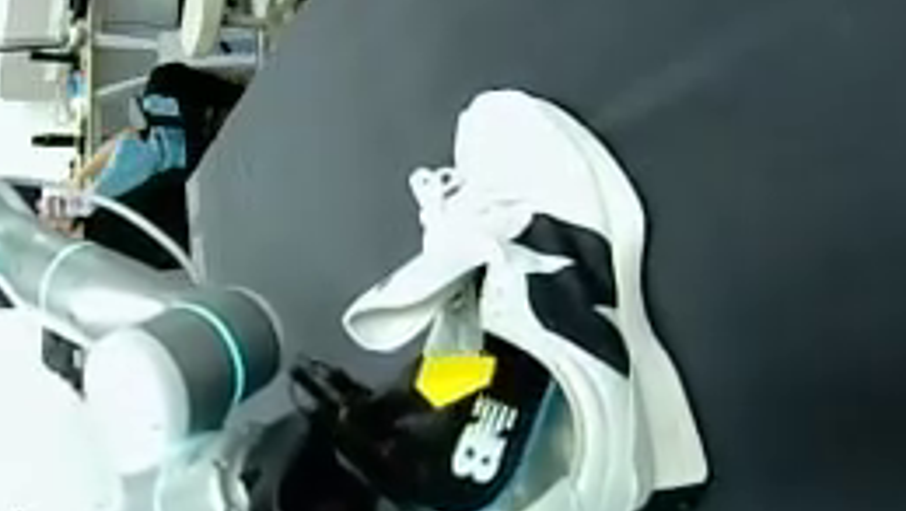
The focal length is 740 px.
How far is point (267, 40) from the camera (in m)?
2.879
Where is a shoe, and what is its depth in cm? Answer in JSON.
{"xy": [536, 222], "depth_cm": 41.6}
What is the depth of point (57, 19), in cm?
331.2
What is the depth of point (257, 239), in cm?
97.6
